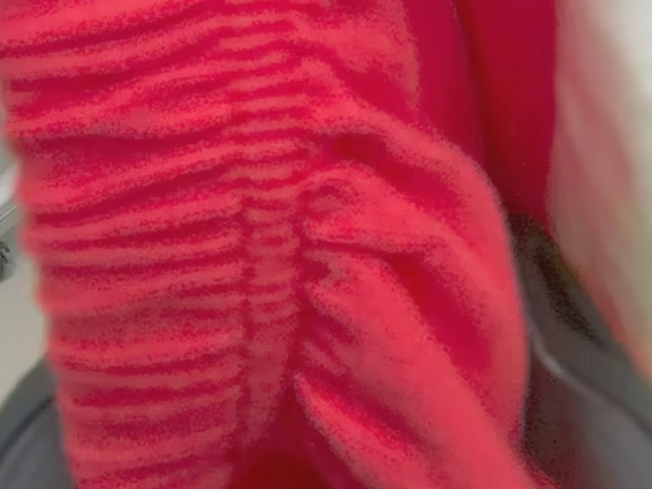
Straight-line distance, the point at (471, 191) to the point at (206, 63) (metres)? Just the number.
0.028
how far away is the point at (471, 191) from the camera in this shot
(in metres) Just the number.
0.076
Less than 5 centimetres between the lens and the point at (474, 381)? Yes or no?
No
